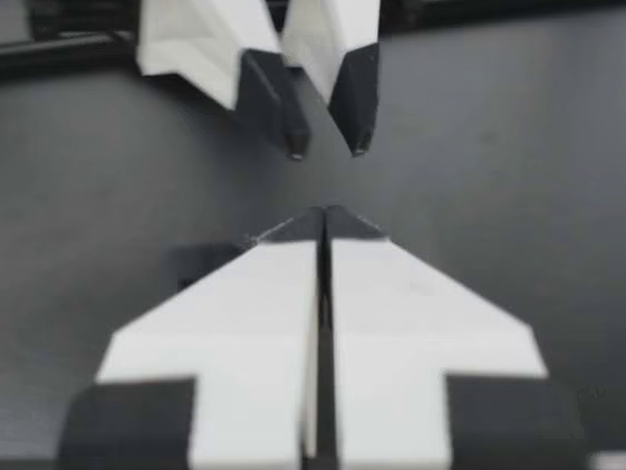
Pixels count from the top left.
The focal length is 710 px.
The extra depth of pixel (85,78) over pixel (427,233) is 13.7 cm.
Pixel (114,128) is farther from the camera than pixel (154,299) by 11.6 cm.
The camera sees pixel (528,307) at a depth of 45.6 cm.
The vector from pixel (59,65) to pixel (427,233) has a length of 38.0 cm.
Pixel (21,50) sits 63.9 cm from the camera.
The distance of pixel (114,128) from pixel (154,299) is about 18.5 cm.
